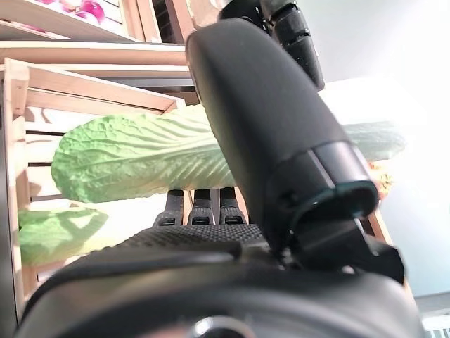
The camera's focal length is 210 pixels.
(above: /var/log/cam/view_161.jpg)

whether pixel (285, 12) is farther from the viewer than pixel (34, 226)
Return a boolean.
false
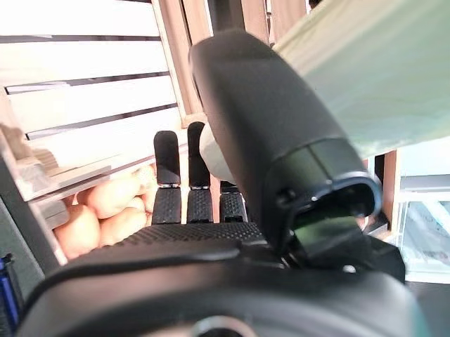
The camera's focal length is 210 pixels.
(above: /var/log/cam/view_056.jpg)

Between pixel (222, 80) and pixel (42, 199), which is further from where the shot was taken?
pixel (42, 199)
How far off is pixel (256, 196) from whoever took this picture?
62 millimeters
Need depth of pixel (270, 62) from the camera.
70 millimeters
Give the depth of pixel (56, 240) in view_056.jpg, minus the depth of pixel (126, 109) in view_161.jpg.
-302 millimeters
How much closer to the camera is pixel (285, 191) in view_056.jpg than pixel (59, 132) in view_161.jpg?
438 millimeters
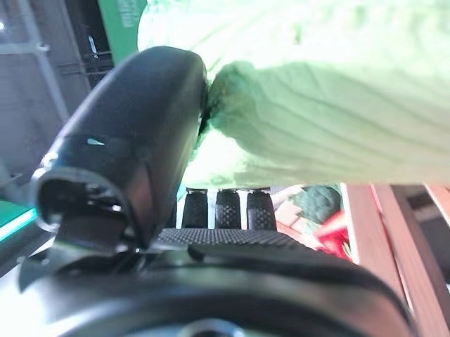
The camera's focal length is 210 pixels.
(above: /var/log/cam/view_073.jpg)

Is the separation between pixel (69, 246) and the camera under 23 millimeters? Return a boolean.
false
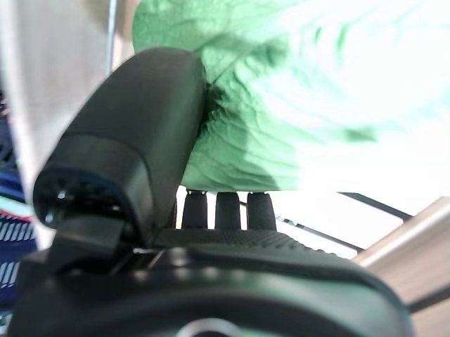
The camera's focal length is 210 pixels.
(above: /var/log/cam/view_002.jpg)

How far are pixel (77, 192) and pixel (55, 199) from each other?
7 millimeters
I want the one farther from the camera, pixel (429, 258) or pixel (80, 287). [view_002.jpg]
pixel (429, 258)
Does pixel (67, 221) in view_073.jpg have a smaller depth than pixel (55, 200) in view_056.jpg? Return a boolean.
true
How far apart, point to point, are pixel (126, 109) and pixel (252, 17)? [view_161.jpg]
461 millimeters
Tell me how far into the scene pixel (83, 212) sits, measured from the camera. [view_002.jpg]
53 millimeters
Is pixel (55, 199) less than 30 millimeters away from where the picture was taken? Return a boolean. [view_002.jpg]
false
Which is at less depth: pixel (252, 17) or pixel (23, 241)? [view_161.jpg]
pixel (252, 17)
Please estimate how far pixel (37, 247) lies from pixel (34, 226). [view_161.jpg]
35 millimeters
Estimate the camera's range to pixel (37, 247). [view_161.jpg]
348 millimeters
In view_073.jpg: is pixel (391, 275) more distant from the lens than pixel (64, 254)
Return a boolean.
true
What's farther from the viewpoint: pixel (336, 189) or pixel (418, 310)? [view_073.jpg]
pixel (336, 189)
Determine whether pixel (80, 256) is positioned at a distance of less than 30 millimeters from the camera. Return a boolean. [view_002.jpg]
false
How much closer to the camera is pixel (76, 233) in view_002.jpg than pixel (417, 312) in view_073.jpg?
181 millimeters
